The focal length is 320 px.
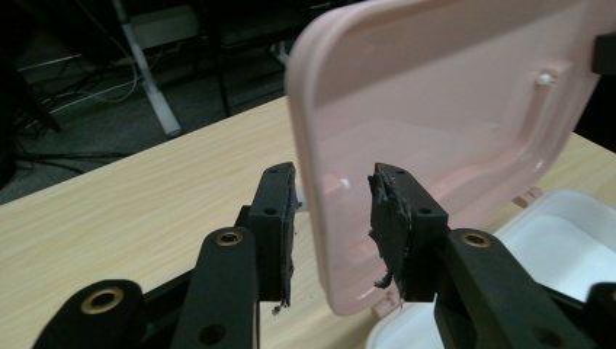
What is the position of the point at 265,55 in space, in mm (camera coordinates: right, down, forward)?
(-262, -726, 1927)

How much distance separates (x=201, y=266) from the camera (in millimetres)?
62

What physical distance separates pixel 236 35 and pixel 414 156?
1173 millimetres

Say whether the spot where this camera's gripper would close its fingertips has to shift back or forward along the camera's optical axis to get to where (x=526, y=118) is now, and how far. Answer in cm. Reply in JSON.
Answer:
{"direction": "forward", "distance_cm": 11.8}

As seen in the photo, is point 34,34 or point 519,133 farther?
point 34,34

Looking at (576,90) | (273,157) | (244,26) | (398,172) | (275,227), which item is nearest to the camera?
(275,227)

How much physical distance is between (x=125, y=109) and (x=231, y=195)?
4.841 feet

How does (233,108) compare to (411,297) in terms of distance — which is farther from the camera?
(233,108)

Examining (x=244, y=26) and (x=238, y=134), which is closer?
(x=238, y=134)

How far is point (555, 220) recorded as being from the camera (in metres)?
0.252

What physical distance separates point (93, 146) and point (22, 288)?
1.299 metres

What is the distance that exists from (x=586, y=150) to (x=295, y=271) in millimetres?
456

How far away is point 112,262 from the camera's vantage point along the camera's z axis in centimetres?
34.3

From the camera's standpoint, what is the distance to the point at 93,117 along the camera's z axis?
5.061 feet

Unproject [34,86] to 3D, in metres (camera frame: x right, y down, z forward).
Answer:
(-1.482, -0.477, 1.693)

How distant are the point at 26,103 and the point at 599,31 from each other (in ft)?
5.091

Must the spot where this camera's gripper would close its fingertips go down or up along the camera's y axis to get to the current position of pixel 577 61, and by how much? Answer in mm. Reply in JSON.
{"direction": "up", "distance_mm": 82}

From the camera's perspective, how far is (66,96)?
166.1cm

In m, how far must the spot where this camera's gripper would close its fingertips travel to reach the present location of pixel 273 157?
0.345

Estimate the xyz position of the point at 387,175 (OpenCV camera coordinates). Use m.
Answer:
(0.024, 0.000, 0.098)

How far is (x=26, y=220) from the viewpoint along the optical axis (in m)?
0.381

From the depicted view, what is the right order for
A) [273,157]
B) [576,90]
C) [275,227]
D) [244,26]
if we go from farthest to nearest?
[244,26], [273,157], [576,90], [275,227]

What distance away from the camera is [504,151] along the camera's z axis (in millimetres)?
241

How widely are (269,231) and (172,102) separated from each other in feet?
5.649

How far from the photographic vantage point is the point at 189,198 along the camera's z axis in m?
0.402

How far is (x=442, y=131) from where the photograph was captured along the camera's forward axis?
0.196 meters

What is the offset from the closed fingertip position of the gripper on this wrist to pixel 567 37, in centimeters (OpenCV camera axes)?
(15.6, -9.5, 8.6)
